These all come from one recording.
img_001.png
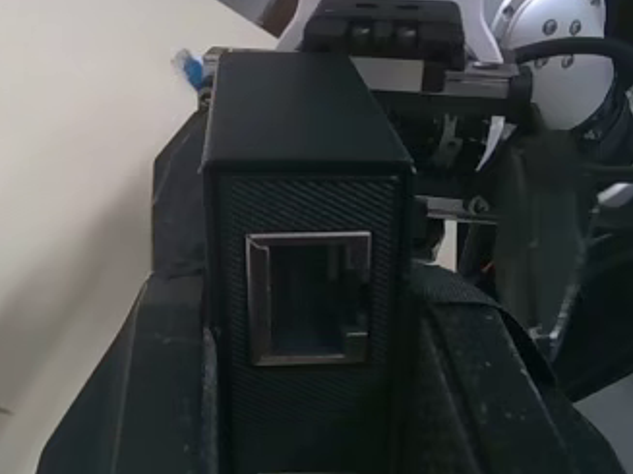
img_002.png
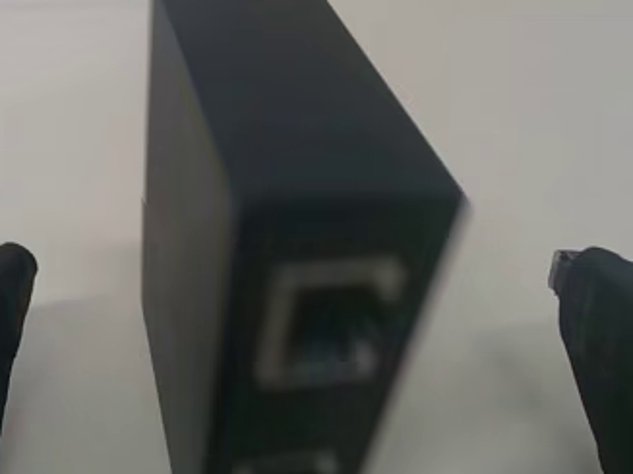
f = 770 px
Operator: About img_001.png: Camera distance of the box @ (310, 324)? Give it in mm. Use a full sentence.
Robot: Looking through the camera, the box @ (310, 324) is about 83 millimetres away.
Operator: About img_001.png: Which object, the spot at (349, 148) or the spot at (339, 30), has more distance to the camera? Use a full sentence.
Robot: Looking at the spot at (349, 148) and the spot at (339, 30), the one further back is the spot at (339, 30).
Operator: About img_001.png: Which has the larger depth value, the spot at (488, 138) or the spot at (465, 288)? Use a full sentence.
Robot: As for the spot at (488, 138) and the spot at (465, 288), the farther away is the spot at (488, 138).
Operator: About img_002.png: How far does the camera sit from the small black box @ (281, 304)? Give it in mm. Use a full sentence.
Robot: The small black box @ (281, 304) has a depth from the camera of 67 millimetres.
